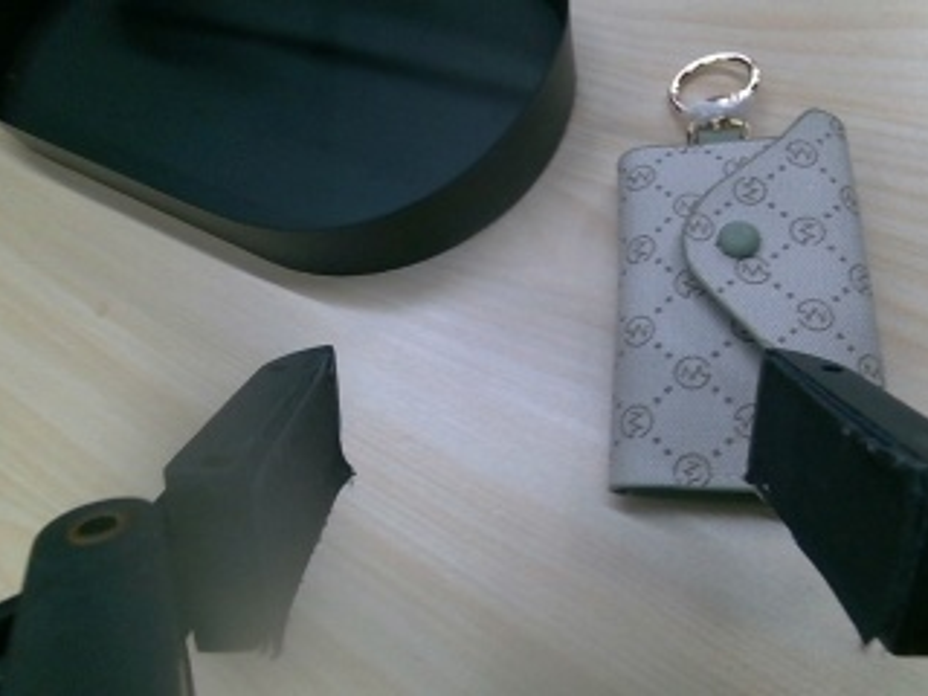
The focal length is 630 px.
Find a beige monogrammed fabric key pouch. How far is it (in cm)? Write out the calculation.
Pixel: (743, 300)
Opposite edges: (622, 301), (871, 301)
Apparent size = 871 - 622 = 249 px
Real size ~ 6.0 cm
Depth = focal length * real size / apparent size = 630 * 6.0 / 249 = 15.2 cm
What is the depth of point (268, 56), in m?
0.267
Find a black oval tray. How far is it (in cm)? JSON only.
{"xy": [485, 189], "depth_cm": 19.6}
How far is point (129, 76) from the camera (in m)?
0.285
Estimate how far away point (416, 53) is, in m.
0.247
